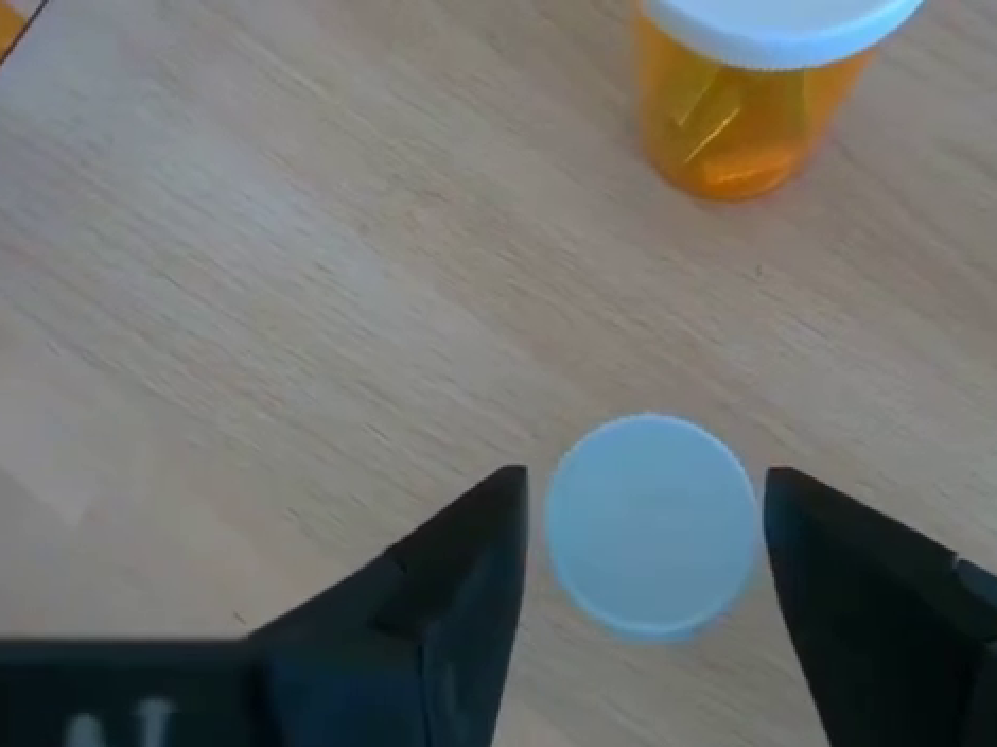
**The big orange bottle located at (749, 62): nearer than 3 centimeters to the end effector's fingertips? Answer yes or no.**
No

